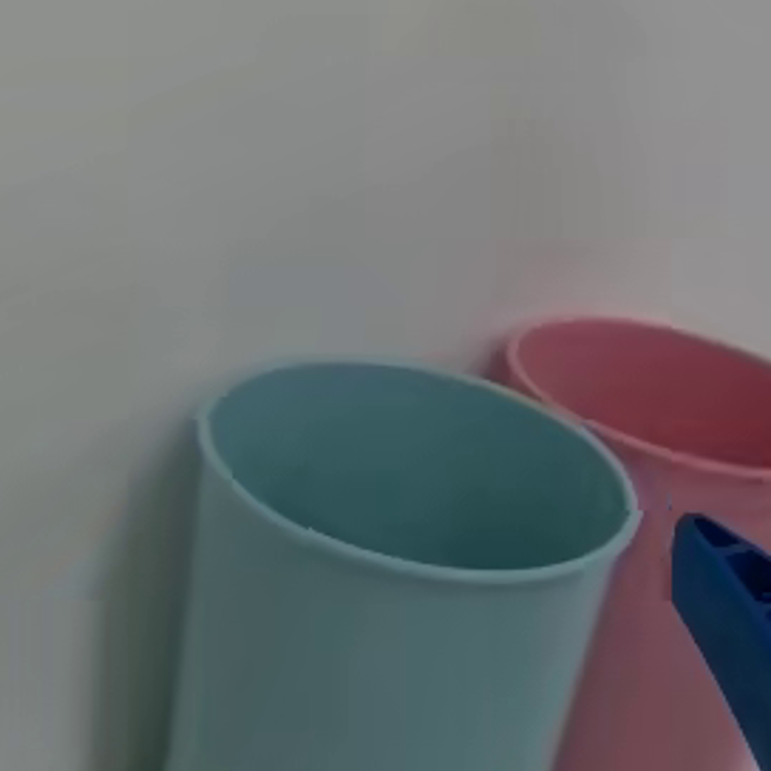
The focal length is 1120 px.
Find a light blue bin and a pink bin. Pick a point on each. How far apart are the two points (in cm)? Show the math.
Light blue bin: pixel (381, 721), depth ~ 36.7 cm
Pink bin: pixel (721, 423), depth ~ 58.4 cm
Difference across the image ~ 21.2 cm
Depth difference = 58.4 - 36.7 = 21.7 cm
Total distance = sqrt(difference across the image**2 + depth difference**2) = sqrt(21.2**2 + 21.7**2) = 30.3 cm
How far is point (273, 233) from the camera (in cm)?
45.9
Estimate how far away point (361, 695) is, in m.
0.364
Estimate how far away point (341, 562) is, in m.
0.350
